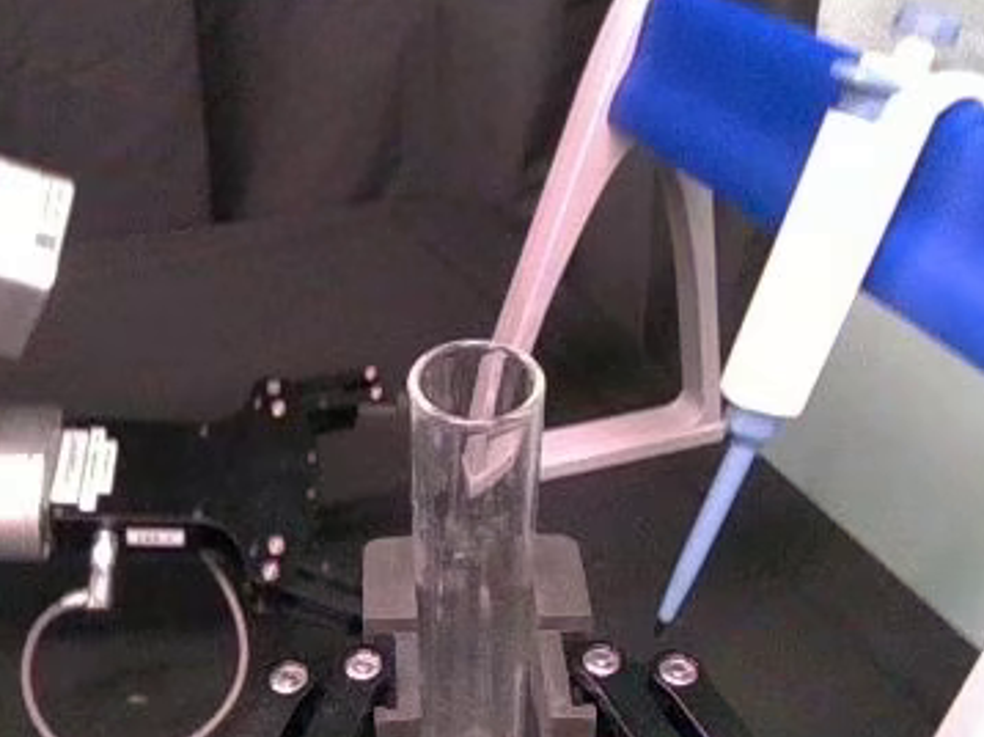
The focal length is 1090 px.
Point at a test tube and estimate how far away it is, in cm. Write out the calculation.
Pixel: (474, 386)
Edges: (416, 566), (529, 566)
Size in pixels = 529 - 416 = 113 px
Physical size: about 1.5 cm
Distance = focal length * physical size / size in pixels = 1090 * 1.5 / 113 = 14.5 cm
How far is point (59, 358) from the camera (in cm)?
67.6
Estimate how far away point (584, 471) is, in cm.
59.4
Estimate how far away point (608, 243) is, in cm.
95.0
